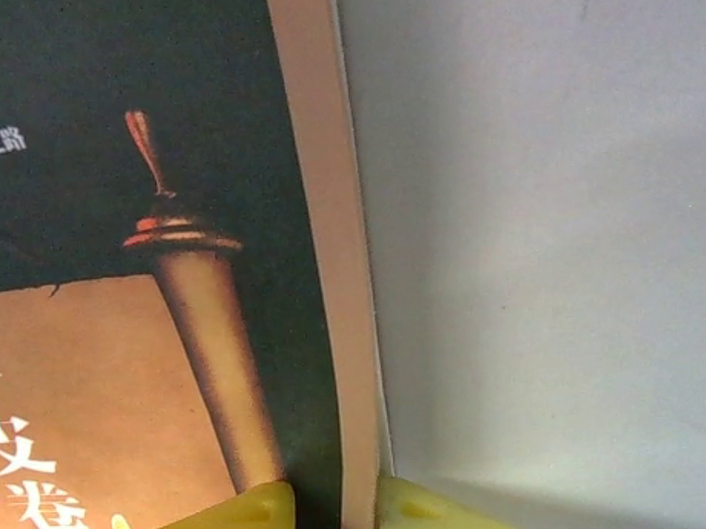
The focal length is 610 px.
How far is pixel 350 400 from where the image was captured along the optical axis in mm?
77

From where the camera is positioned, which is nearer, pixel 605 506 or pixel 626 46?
pixel 626 46

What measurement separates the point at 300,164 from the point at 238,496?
0.155ft

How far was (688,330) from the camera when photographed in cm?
7.1

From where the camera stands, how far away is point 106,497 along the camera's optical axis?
0.10 m

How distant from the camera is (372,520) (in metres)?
0.08

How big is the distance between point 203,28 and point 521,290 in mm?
47

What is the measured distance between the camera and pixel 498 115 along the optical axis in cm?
6.7

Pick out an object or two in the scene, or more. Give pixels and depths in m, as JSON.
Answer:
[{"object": "paperback book", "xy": [72, 312], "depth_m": 0.083}]

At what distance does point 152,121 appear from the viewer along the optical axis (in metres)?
0.07

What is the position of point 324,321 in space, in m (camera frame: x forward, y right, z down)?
(0.074, -0.004, 0.007)

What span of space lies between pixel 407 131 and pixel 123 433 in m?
0.06

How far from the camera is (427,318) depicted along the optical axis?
0.08 metres

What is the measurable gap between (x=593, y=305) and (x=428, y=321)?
0.02 metres

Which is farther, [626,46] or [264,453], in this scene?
[264,453]

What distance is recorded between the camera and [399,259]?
0.262 ft

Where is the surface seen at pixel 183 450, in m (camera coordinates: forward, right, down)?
(0.090, -0.026, 0.028)
